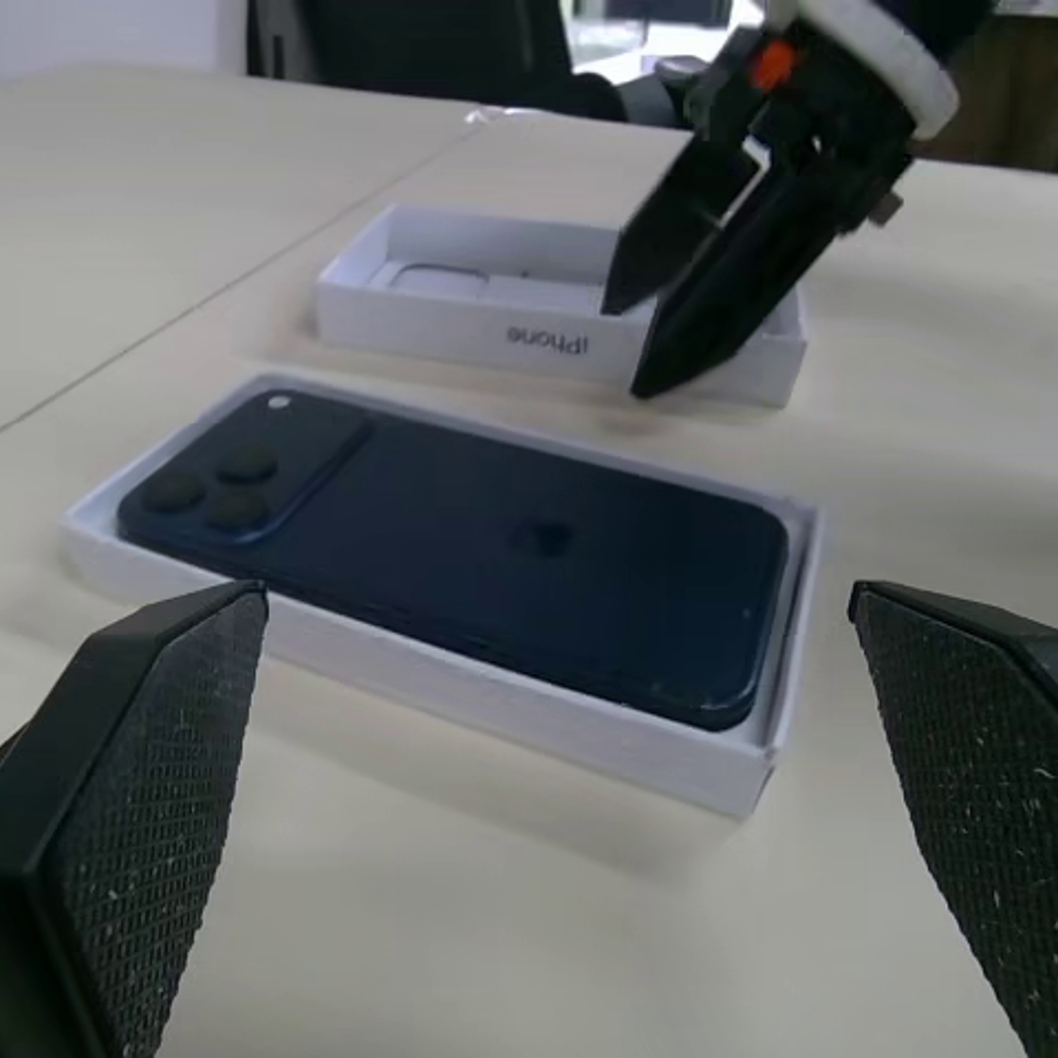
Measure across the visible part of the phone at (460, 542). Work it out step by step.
True size ≈ 15.8 cm
Opposite edges: (168, 463), (772, 628)
Size in pixels = √((772 − 168)² + (628 − 463)²) = 626 px
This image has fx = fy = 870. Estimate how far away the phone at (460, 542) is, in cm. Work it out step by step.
Depth = focal length × true size / size in pixels = 870 × 15.8 / 626 = 22.0 cm
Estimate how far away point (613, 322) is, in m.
0.31
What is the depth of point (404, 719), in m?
0.19
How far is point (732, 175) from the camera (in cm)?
26.5
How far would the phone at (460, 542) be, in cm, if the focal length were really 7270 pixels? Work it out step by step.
Depth = focal length × true size / size in pixels = 7270 × 15.8 / 626 = 183.5 cm
